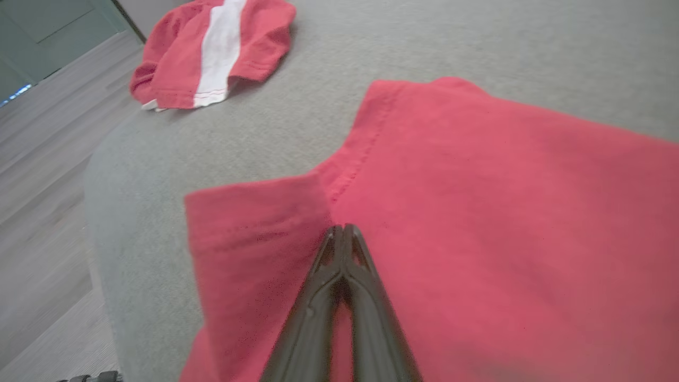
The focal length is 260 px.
Of the spot at pixel (105,27) and the spot at pixel (499,28), the lower depth value goes to the spot at pixel (499,28).
Of the spot at pixel (138,260) and the spot at pixel (552,76), the lower depth value goes to the spot at pixel (552,76).
Of the spot at pixel (97,52) and the spot at pixel (69,123), the lower depth value goes to the spot at pixel (69,123).
From where the picture was taken, the spot at pixel (99,257) is about 19.6 centimetres away.
Measured point to point, the spot at pixel (105,27) and the spot at pixel (499,28) are 318.0 centimetres apart.
From the spot at pixel (69,123) to the spot at pixel (97,52) it is 117.0 centimetres.
